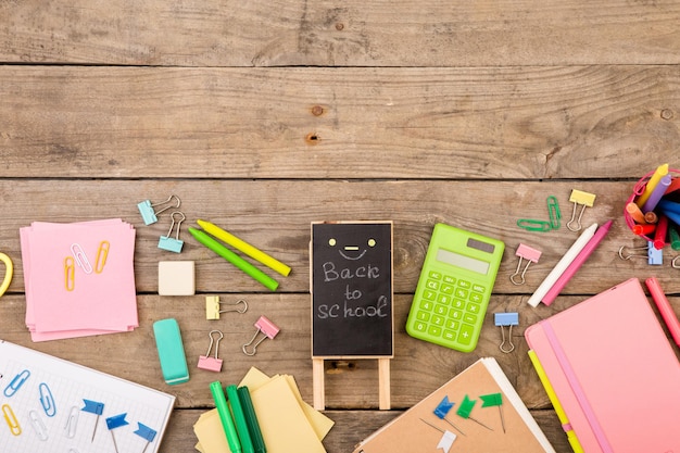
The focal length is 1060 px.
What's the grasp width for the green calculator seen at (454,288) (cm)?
I'd say 5.9 cm.
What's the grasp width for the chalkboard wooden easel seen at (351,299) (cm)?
I'd say 6.2 cm.
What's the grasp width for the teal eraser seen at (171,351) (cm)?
I'd say 2.1 cm.
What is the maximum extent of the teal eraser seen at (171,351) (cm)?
I'd guess 5.3 cm.
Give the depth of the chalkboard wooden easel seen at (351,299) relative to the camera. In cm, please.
About 83.4 cm from the camera.
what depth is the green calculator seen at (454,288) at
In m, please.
0.854 m, roughly.
